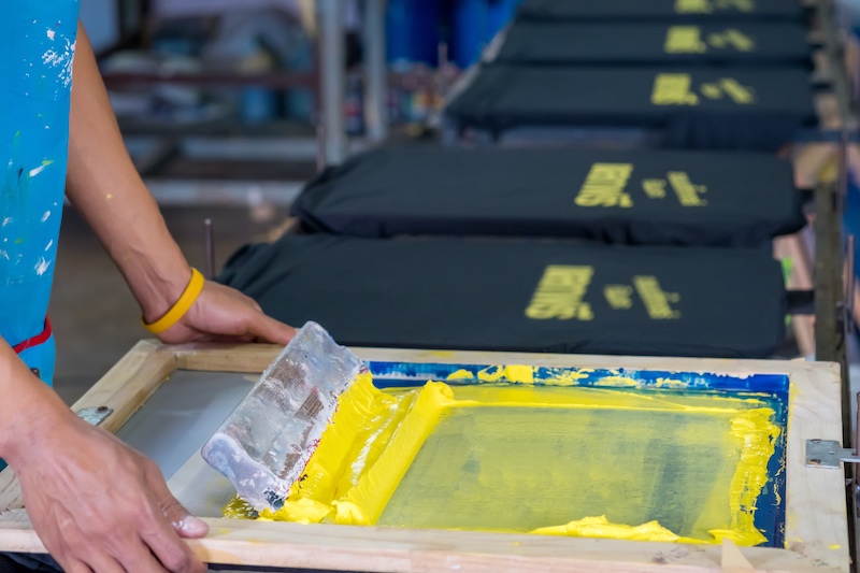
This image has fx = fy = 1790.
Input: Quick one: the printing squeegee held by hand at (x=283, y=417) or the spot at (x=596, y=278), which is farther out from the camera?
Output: That's the spot at (x=596, y=278).
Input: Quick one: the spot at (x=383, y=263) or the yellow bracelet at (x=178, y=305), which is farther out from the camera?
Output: That's the spot at (x=383, y=263).
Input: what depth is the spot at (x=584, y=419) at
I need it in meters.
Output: Looks like 1.552m.
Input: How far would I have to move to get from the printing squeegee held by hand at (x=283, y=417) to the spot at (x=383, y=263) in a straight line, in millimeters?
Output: It's about 517mm.
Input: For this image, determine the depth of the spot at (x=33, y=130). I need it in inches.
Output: 59.9in from the camera.
